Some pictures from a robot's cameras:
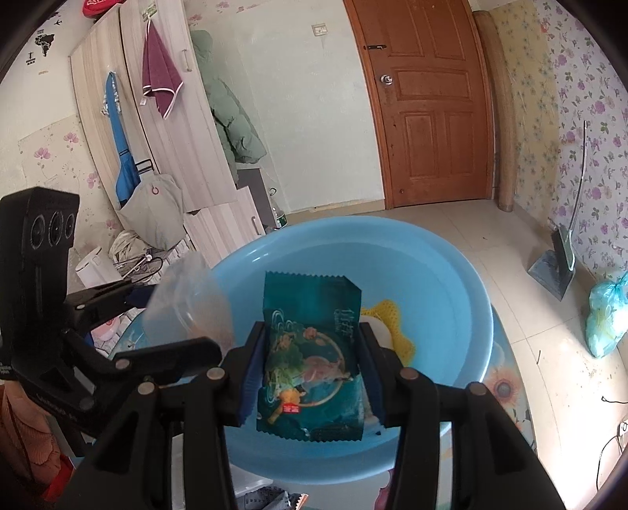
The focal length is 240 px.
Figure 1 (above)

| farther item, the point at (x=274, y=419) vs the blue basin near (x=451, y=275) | the blue basin near (x=451, y=275) |
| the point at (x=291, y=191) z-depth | 159 cm |
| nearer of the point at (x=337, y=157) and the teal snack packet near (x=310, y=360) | the teal snack packet near (x=310, y=360) |
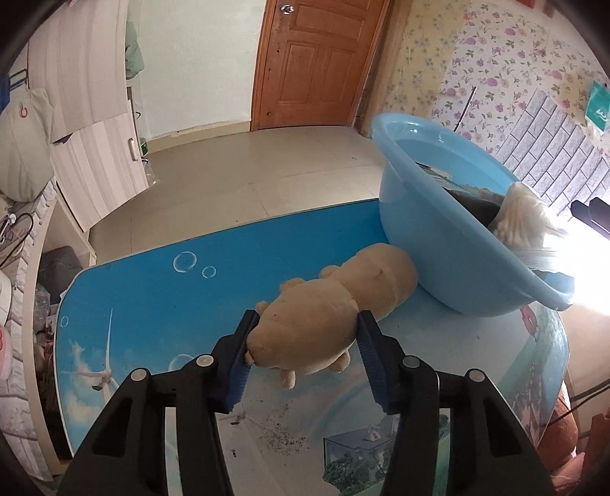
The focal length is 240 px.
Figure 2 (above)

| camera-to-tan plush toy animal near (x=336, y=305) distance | 11 cm |
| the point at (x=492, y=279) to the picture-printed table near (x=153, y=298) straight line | 23 cm |
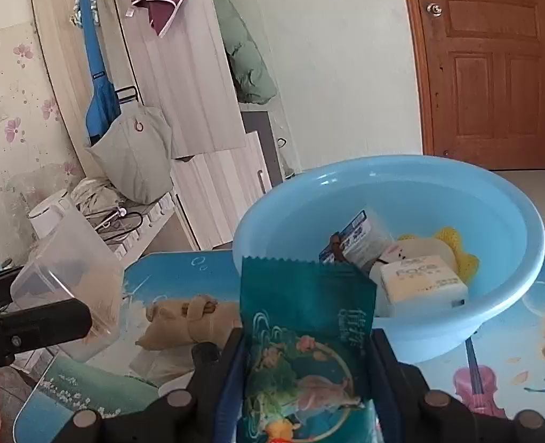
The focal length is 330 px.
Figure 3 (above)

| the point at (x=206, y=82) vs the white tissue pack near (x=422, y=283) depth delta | 72 cm |
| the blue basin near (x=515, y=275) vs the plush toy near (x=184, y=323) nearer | the blue basin |
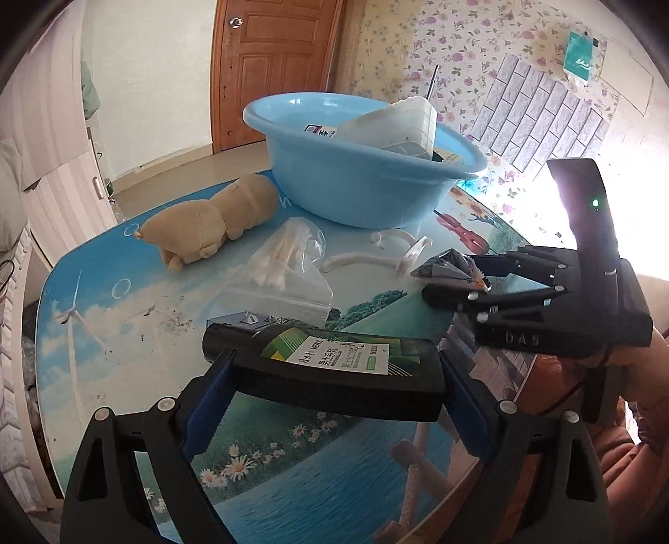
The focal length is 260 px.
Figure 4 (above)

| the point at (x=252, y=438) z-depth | 12 cm |
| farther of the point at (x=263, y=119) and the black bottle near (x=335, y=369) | the point at (x=263, y=119) |
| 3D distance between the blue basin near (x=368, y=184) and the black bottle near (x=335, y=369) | 14 cm |
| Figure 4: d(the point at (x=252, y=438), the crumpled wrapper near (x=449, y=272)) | 18 cm |
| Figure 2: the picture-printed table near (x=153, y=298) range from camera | 14 cm |
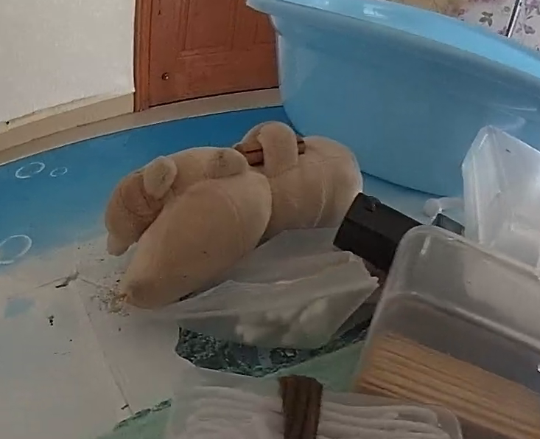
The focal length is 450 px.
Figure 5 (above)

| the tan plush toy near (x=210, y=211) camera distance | 15 cm |
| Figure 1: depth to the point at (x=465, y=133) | 118 cm |
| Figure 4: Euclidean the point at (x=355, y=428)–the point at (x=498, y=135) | 150 cm |
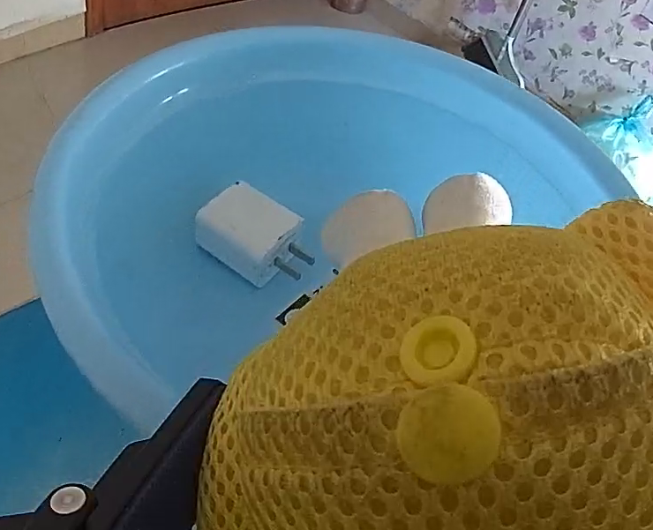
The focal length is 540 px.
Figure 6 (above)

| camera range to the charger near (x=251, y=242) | 26 cm |
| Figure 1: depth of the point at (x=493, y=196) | 138 cm |
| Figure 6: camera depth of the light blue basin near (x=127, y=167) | 22 cm |
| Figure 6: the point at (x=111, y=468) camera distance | 8 cm |
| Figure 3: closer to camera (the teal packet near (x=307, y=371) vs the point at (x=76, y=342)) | the teal packet near (x=307, y=371) |
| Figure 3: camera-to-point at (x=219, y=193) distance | 119 cm |
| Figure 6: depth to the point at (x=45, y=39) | 132 cm |
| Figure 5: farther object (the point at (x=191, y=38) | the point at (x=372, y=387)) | the point at (x=191, y=38) |
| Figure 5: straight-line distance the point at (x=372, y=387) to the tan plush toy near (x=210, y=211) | 8 cm |
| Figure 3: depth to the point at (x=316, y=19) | 133 cm |
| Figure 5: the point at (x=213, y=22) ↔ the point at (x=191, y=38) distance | 10 cm |
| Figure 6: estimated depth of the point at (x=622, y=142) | 112 cm |
